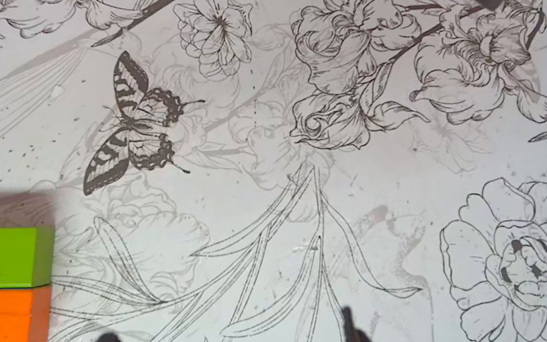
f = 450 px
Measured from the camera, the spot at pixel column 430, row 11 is 0.33 m away.
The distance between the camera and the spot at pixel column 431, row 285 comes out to 0.30 m.
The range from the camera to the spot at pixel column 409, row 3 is 0.33 m.
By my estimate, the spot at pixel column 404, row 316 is 0.30 m from the camera.
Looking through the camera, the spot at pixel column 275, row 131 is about 0.30 m away.
